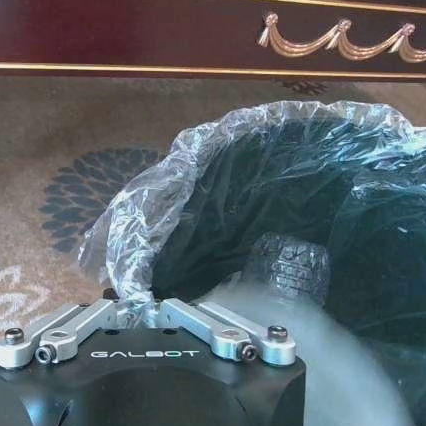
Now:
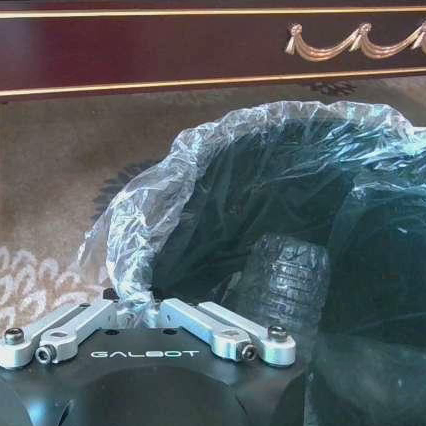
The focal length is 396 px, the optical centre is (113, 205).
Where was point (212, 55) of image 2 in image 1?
[177, 40]
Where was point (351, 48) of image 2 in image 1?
[328, 46]
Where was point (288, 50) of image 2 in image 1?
[261, 42]
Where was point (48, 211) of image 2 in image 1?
out of view
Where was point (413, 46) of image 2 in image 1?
[391, 50]
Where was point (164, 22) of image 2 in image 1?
out of view
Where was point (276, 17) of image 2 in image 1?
[253, 3]
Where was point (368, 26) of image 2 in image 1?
[348, 23]
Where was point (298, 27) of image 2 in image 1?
[274, 17]
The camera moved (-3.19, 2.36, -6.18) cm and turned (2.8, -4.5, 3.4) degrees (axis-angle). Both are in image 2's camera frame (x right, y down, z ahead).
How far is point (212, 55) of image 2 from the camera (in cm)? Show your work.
Same point in image 1: (177, 40)
Lens distortion: small
Corrected for the turn = (177, 40) rotated by (-2.8, 4.5, -3.4) degrees = (198, 56)
Parallax in x = 198 - 212 = -14 px
Pixels from centre = 198 - 113 = 85 px
Depth = (focal length · move right - pixels from centre · move ahead) / parallax = (396 · (-3.19) - 85 · (-6.18)) / (-14) = (-1263.24 - (-525.3)) / (-14) = -737.94 / (-14) = 52.7 cm
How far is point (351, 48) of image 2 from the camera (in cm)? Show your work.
Same point in image 1: (328, 46)
Lens distortion: small
Corrected for the turn = (328, 46) rotated by (-2.8, 4.5, -3.4) degrees = (356, 48)
Parallax in x = 356 - 351 = 5 px, too small to triangulate
Estimated depth ≈ 56.4 cm
